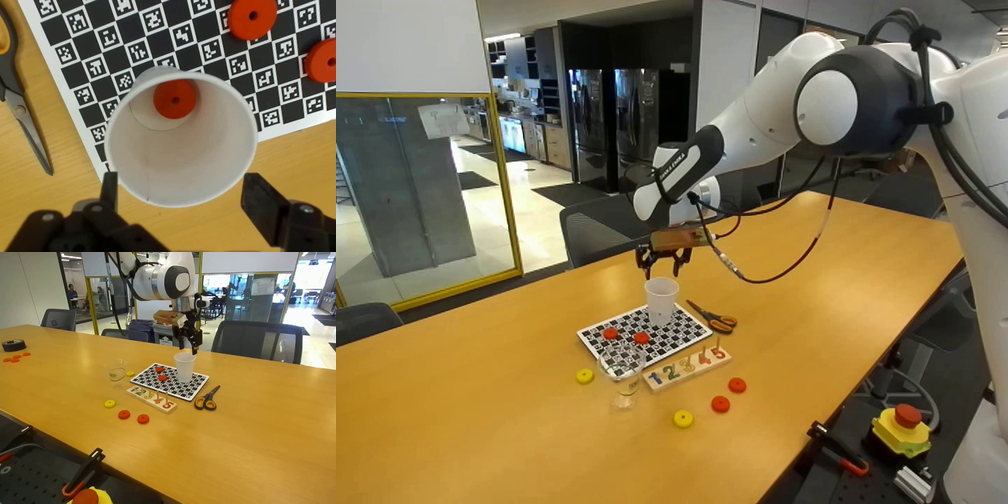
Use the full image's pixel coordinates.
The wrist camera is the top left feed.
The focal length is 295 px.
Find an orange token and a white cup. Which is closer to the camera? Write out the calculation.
Orange token: at (166, 105), depth ≈ 26.0 cm
White cup: at (186, 161), depth ≈ 22.6 cm
Comparison: 22.6 < 26.0
Closer to the camera: white cup
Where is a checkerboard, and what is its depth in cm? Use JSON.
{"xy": [77, 73], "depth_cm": 26.4}
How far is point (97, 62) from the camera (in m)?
0.260
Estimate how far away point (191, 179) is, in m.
0.207
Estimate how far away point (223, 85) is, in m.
0.165
